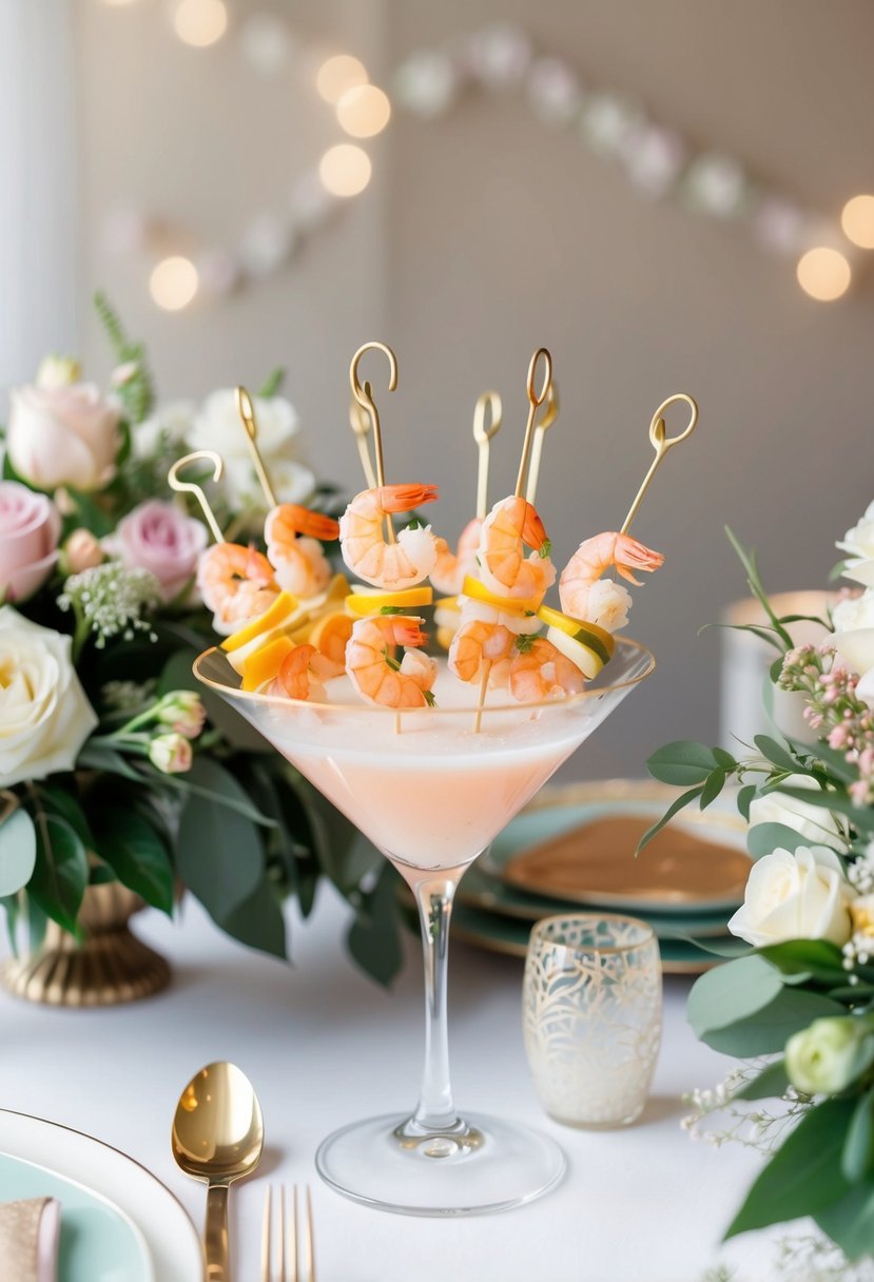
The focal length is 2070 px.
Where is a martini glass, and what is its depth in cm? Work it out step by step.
Position in the image: (431, 849)
Endpoints: (441, 664), (441, 1212)
Span in the image = 1212 - 664 = 548 px
Real span ~ 18.0 cm
Depth = focal length * real span / span in the image = 2070 * 18.0 / 548 = 68.0 cm
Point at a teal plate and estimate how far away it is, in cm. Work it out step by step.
Position in the image: (519, 935)
Endpoints: (452, 925), (719, 963)
Span in the image = sqrt((719 - 452)**2 + (963 - 925)**2) = 270 px
Real span ~ 10.8 cm
Depth = focal length * real span / span in the image = 2070 * 10.8 / 270 = 82.8 cm
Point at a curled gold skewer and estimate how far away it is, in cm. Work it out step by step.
Position in the image: (372, 407)
Endpoints: (367, 343), (390, 542)
Span in the image = sqrt((390 - 367)**2 + (542 - 343)**2) = 200 px
Real span ~ 6.6 cm
Depth = focal length * real span / span in the image = 2070 * 6.6 / 200 = 68.3 cm
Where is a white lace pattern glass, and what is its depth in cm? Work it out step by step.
Position in the image: (593, 1015)
Endpoints: (587, 913), (593, 1126)
Span in the image = sqrt((593 - 587)**2 + (1126 - 913)**2) = 213 px
Real span ~ 7.3 cm
Depth = focal length * real span / span in the image = 2070 * 7.3 / 213 = 70.9 cm
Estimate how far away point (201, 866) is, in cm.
77.7
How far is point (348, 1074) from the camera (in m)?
0.75
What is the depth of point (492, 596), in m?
0.67
